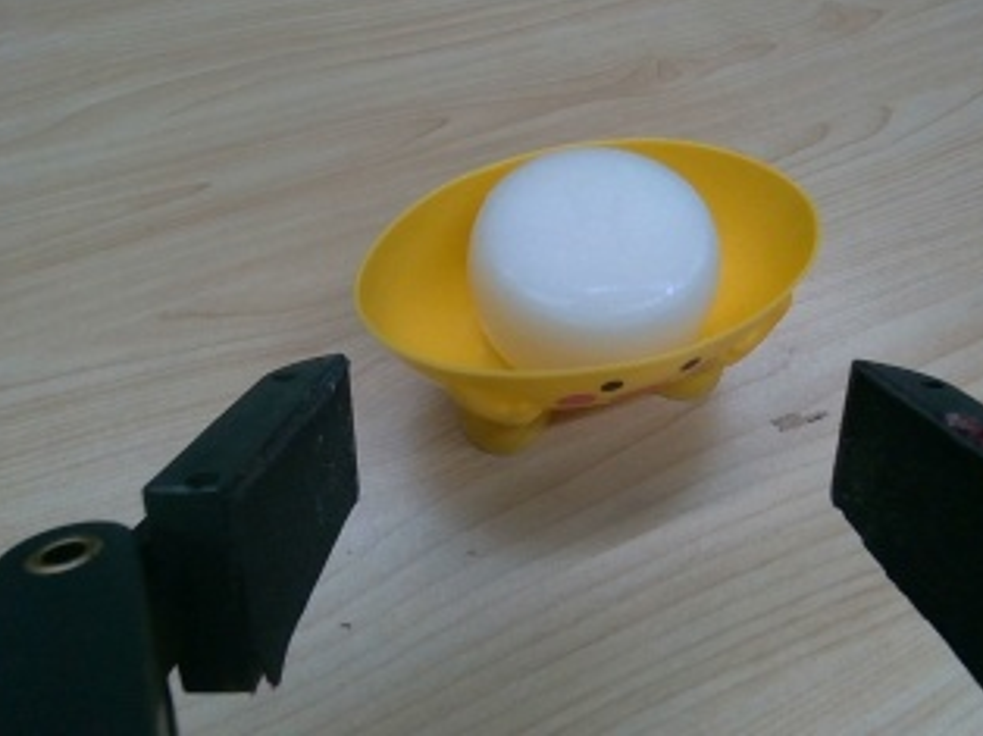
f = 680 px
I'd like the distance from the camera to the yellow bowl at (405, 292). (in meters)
0.188 meters
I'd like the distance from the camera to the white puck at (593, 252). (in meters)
0.168 meters
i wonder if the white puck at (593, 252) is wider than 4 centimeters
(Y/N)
Y
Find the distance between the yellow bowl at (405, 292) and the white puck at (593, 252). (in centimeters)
5.4 centimeters
